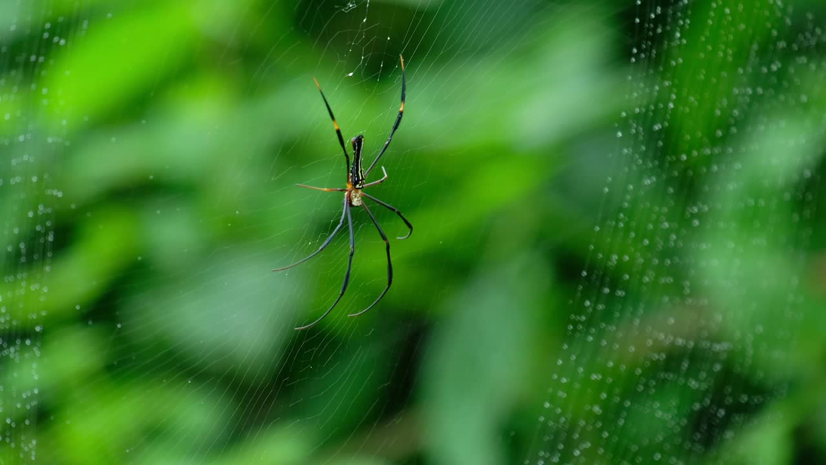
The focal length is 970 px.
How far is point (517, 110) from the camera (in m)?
0.43
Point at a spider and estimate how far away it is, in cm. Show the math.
Position in the image: (359, 197)
Endpoints: (312, 326), (399, 55)
Size in the image = √((399 − 312)² + (326 − 55)²) = 285 px
Real size ≈ 13.0 cm
Depth = focal length × real size / size in the image = 970 × 13.0 / 285 = 44.2 cm
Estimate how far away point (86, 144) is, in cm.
42.5
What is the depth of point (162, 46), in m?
0.42
